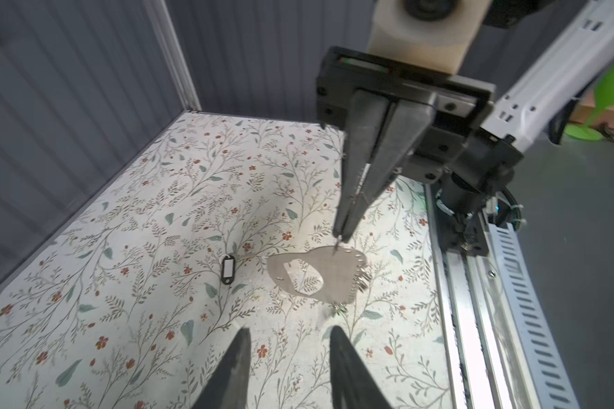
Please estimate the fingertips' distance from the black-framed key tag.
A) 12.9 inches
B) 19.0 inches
A
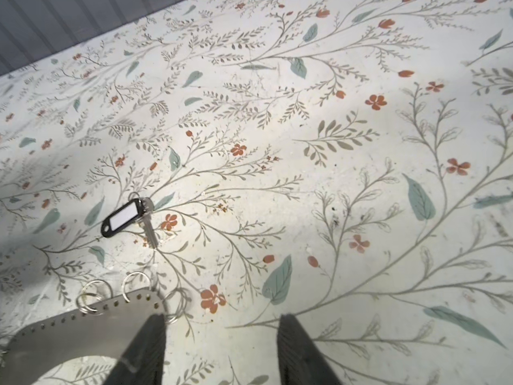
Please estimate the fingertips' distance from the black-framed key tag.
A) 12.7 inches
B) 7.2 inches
B
